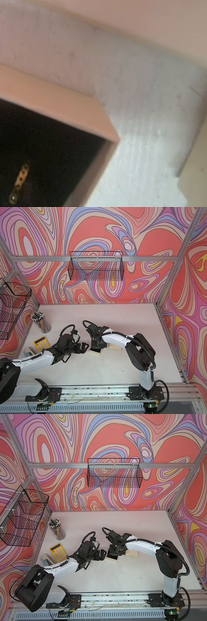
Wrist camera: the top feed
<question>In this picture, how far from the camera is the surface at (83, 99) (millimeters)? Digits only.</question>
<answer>118</answer>
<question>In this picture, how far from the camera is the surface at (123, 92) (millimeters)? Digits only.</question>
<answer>127</answer>
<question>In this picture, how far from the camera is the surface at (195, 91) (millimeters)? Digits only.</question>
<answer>134</answer>
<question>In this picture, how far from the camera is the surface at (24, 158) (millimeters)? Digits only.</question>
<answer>117</answer>
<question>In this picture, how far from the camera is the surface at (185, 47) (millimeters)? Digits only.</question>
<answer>101</answer>
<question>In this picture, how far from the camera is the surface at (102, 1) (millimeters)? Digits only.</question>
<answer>87</answer>
